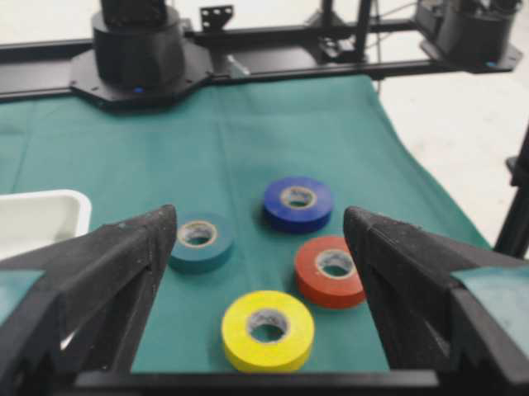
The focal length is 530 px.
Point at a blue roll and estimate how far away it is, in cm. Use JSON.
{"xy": [298, 204], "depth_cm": 58.5}
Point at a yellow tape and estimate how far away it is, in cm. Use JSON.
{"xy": [283, 355], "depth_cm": 41.5}
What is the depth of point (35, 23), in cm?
262.9
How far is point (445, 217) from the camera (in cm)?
57.6
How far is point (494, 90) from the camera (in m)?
2.686
